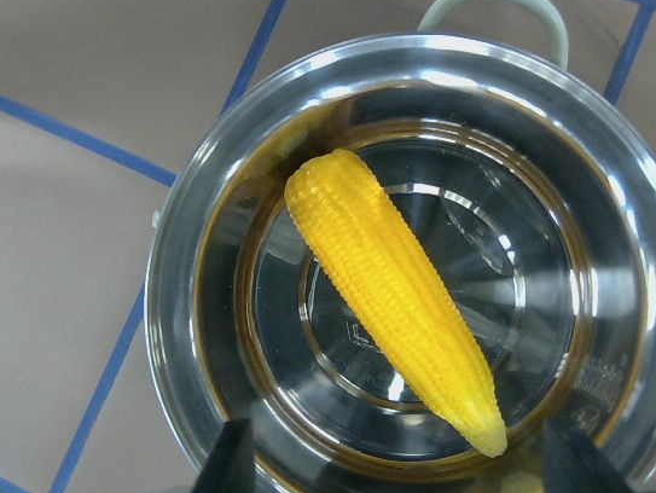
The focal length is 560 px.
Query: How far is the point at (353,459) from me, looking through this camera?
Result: 12.1 inches.
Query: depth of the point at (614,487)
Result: 4.4 inches.
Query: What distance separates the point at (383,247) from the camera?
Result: 11.1 inches.
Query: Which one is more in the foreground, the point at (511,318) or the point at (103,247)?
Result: The point at (511,318).
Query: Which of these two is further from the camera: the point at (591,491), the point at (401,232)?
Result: The point at (401,232).
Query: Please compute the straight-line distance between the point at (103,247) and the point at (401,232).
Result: 9.0 inches.
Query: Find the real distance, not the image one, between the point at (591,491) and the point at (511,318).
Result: 8.1 inches.
